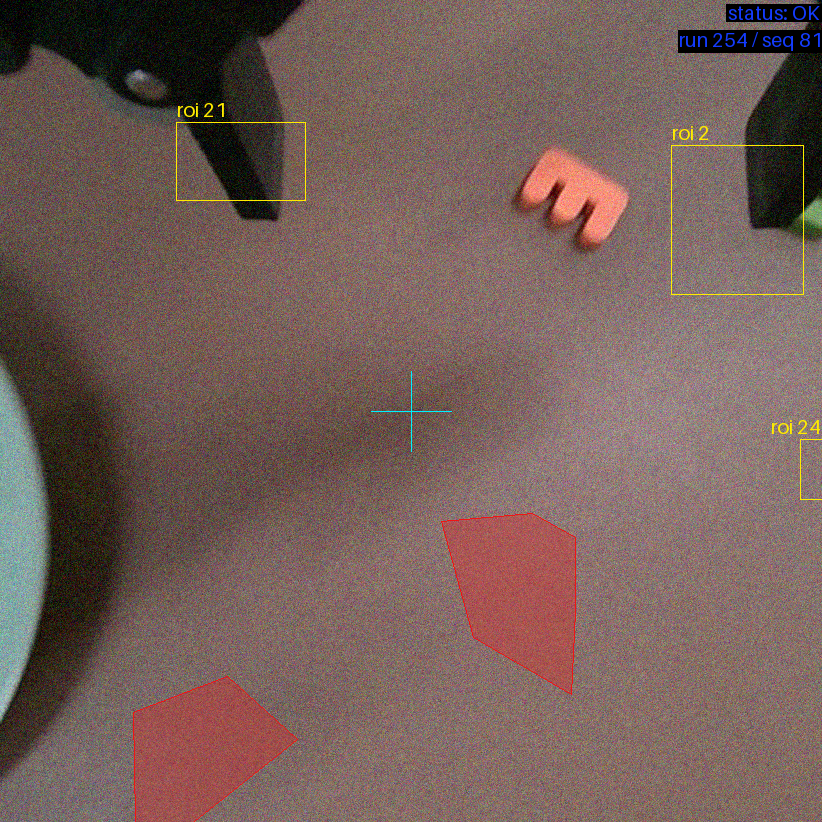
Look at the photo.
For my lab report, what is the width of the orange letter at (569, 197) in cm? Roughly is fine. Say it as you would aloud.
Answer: Three centimetres.
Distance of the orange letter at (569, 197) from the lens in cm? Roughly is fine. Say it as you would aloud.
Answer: Twenty-five centimetres.
